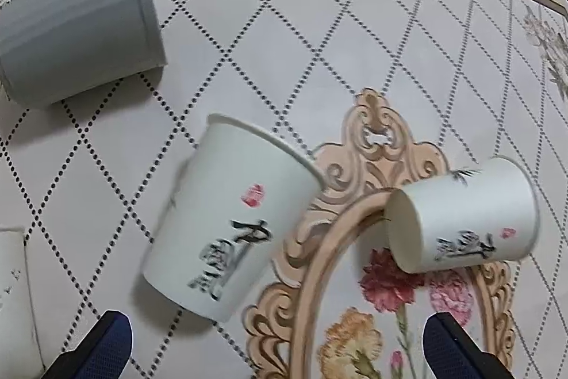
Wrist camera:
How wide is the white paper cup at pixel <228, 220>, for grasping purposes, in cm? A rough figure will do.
6
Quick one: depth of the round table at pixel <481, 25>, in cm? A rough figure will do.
29
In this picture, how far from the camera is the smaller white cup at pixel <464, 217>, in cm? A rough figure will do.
18
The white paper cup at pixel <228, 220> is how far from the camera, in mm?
156
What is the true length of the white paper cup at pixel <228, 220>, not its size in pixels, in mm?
89
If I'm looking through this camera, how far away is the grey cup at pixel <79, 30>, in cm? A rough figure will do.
15
